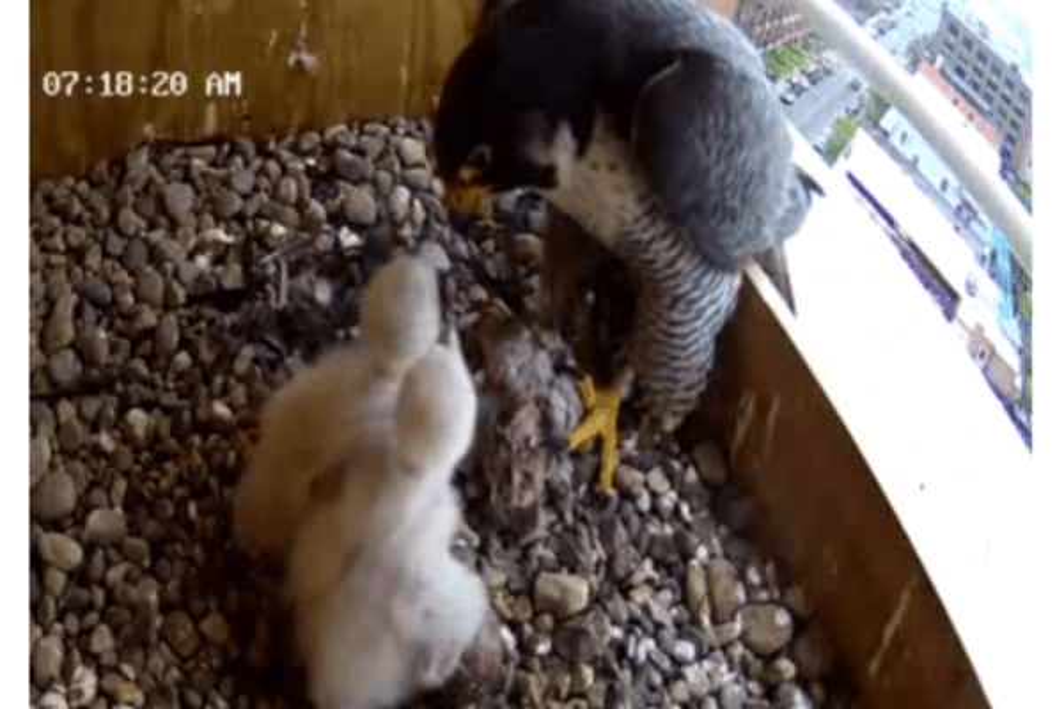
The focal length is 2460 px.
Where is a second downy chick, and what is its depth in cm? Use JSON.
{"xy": [336, 412], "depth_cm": 162.3}
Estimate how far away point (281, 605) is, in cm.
166.0
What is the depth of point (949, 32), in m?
1.872
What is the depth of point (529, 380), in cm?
167.6
